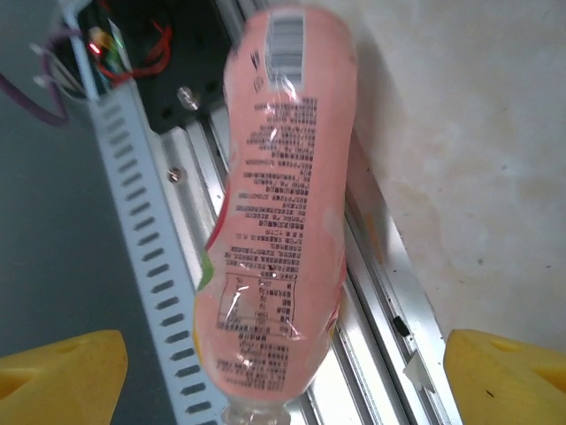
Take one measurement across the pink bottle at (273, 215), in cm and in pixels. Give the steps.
Real size: about 5.3 cm
Endpoints: (221, 209), (343, 225)
Size in the image = sqrt((343 - 221)^2 + (225 - 209)^2) = 123 px
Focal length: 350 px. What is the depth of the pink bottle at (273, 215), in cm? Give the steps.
Distance = focal length * real size / size in the image = 350 * 5.3 / 123 = 15.1 cm
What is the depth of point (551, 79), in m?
0.164
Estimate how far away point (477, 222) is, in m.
0.169
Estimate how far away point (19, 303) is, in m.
0.258
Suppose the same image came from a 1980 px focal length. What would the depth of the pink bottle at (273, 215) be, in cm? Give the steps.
Distance = focal length * real size / size in the image = 1980 * 5.3 / 123 = 85.3 cm
